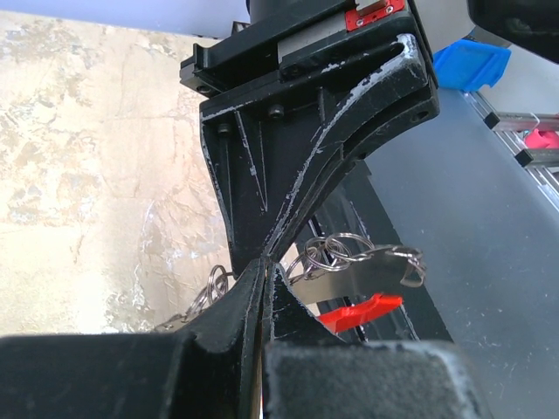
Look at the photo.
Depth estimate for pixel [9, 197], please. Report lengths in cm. Approximately 34.6 centimetres.
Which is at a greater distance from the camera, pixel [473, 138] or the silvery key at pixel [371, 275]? Pixel [473, 138] is deeper.
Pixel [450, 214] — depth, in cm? Roughly 53.1 centimetres from the viewpoint.
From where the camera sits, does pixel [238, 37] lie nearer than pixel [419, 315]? Yes.
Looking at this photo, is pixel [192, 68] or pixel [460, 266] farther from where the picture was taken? Pixel [460, 266] sits farther back.
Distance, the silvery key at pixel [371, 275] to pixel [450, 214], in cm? Around 39.6 centimetres.
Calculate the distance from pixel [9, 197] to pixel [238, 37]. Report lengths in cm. Just about 34.1 centimetres.
